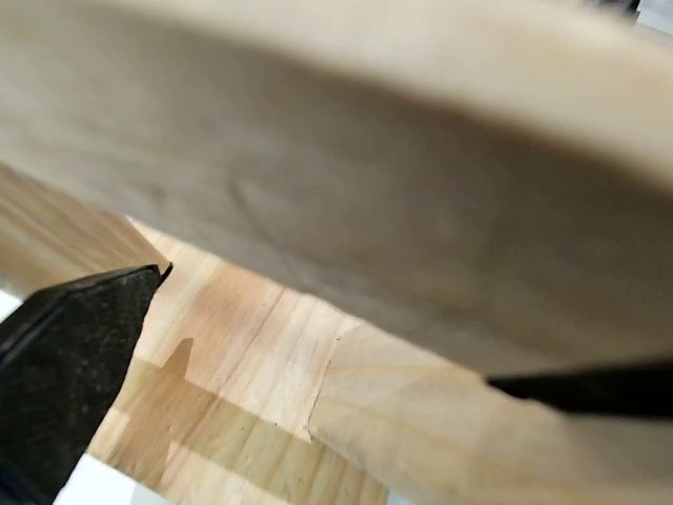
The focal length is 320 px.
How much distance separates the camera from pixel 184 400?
166mm

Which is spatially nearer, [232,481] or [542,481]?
[542,481]

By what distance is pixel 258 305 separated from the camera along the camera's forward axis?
192mm

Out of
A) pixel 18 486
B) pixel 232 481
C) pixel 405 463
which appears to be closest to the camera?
pixel 18 486

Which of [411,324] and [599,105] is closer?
[599,105]

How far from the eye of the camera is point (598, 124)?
0.109 feet

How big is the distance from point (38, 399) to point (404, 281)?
73 millimetres

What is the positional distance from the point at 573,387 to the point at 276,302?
0.158 metres

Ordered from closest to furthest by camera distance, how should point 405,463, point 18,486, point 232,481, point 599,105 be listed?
1. point 599,105
2. point 18,486
3. point 405,463
4. point 232,481

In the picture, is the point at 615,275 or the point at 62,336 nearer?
the point at 615,275

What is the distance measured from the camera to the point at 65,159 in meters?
0.062

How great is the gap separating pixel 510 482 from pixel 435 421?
2.0 centimetres

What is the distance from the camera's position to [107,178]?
63 mm

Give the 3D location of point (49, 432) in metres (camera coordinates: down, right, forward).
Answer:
(0.034, -0.057, 0.063)

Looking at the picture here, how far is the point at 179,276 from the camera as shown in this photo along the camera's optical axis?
197 mm

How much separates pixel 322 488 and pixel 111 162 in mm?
175

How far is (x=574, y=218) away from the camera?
34 millimetres

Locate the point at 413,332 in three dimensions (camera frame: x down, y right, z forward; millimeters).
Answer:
(14, 16, 65)

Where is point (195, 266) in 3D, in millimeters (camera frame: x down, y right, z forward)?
(0, -87, 200)

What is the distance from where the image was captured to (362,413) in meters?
0.119

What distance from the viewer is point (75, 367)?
0.070 meters

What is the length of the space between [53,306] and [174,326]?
125 mm
